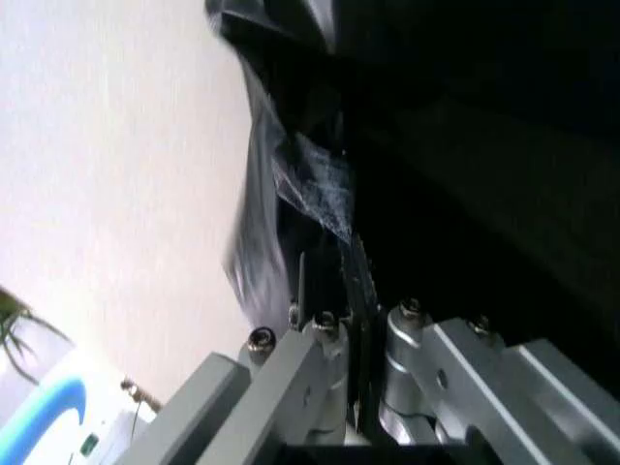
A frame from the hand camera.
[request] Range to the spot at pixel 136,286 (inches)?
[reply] ~15.3 in.
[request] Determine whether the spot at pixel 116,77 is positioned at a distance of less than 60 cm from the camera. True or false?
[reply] True.
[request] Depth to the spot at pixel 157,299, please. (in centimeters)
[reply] ~38.8 cm.
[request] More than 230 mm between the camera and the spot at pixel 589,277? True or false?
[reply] False.
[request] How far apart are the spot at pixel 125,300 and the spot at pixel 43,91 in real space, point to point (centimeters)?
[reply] ~21.1 cm.
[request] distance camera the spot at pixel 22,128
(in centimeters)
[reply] ~30.6 cm.
